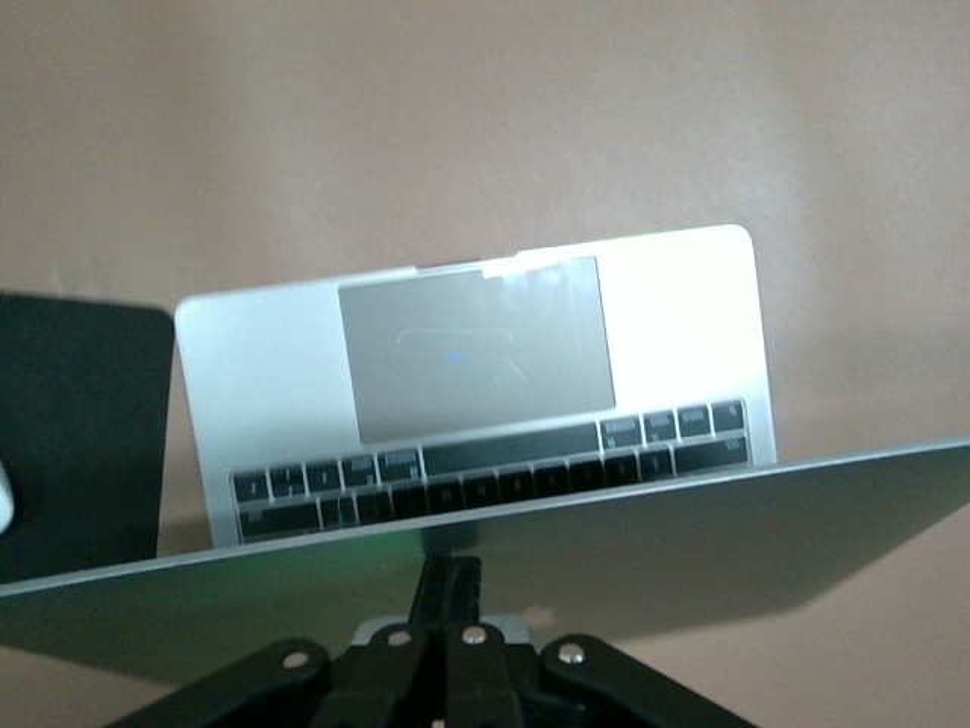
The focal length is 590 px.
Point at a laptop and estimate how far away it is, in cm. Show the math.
Location: (550, 372)
Edge pixels: (193, 423), (762, 345)
Apparent span = √((762 - 193)² + (423 - 345)²) = 574 px
Real span ≈ 30.6 cm
Depth = focal length × real span / apparent span = 590 × 30.6 / 574 = 31.5 cm
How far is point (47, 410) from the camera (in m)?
0.303
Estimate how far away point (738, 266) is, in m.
0.317
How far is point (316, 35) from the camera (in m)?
0.304
